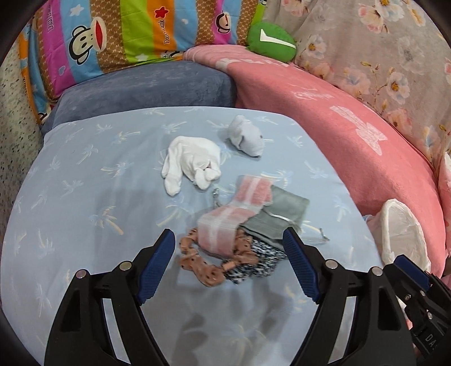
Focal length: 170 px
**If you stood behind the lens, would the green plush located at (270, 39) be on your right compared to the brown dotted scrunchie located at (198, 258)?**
yes

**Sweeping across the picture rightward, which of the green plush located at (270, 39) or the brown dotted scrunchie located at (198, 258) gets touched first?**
the brown dotted scrunchie

